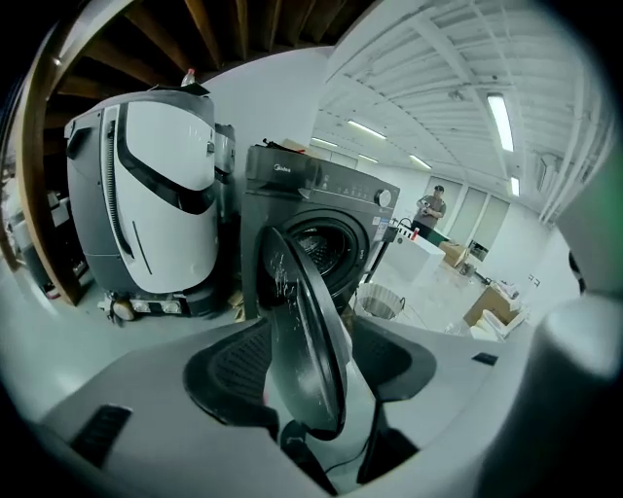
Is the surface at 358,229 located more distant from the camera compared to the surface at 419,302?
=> no
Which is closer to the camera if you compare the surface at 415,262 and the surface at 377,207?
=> the surface at 377,207
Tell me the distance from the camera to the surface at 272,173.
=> 40.4 centimeters
